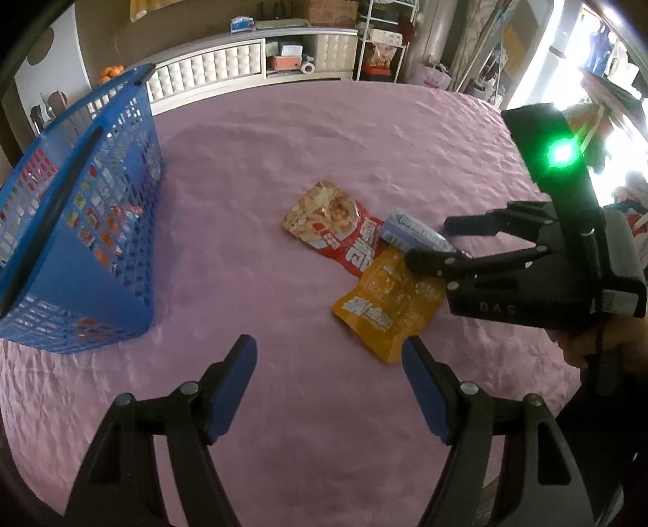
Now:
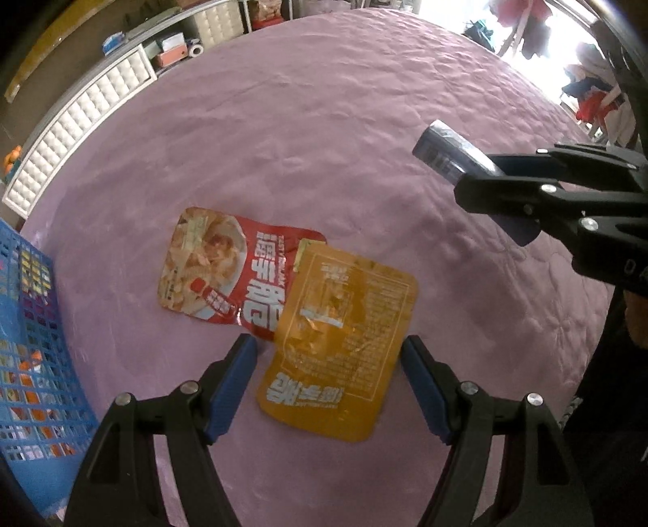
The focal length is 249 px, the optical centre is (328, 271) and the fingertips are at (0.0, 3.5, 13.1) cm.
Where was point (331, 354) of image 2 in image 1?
[395, 295]
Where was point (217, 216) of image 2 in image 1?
[343, 195]
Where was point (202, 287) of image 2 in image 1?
[322, 229]
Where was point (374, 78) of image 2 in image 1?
[457, 156]
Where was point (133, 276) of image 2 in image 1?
[259, 204]
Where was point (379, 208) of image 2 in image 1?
[439, 233]
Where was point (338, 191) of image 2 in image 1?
[418, 215]
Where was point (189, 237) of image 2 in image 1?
[321, 197]
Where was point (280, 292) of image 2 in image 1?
[373, 252]
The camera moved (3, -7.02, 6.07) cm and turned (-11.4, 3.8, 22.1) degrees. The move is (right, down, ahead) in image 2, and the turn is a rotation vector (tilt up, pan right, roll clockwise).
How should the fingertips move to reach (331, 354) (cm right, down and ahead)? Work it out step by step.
Match in image 1: (395, 295)
Lens distortion: small
With the camera's turn undone = (395, 295) rotated by (11.4, -3.8, -22.1) degrees = (373, 223)
Parallax in y = 223 - 354 = -131 px
Pixels from centre = 223 - 271 = -48 px
Depth = (focal length · move down - pixels from centre · move ahead) / parallax = (249 · (-7.02) - (-48) · 6.07) / (-131) = (-1747.98 - (-291.36)) / (-131) = -1456.62 / (-131) = 11.1 cm
Right of the camera = (x - centre x) · depth / focal length = (331 - 328) · 11.1 / 249 = 0.1 cm
Down from the camera = (y - centre y) · depth / focal length = (354 - 271) · 11.1 / 249 = 3.7 cm
From the fingertips = (right, down, depth) - fingertips = (0.1, 3.7, 11.1) - (0.0, 3.5, 13.1) = (0.1, 0.2, -2.0) cm
Between the fingers? yes
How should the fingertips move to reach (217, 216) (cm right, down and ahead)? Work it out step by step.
Match in image 1: (343, 195)
Lens distortion: small
With the camera's turn undone = (343, 195) rotated by (11.4, -3.8, -22.1) degrees = (285, 141)
Parallax in y = 141 - 216 = -75 px
Pixels from centre = 141 - 271 = -130 px
Depth = (focal length · move down - pixels from centre · move ahead) / parallax = (249 · (-7.02) - (-130) · 6.07) / (-75) = (-1747.98 - (-789.1)) / (-75) = -958.88 / (-75) = 12.8 cm
Right of the camera ≈ -6.2 cm
Down from the camera ≈ -3.1 cm
From the fingertips = (right, down, depth) - fingertips = (-6.2, -3.1, 12.8) - (0.0, 3.5, 13.1) = (-6.2, -6.6, -0.3) cm
Between the fingers? no
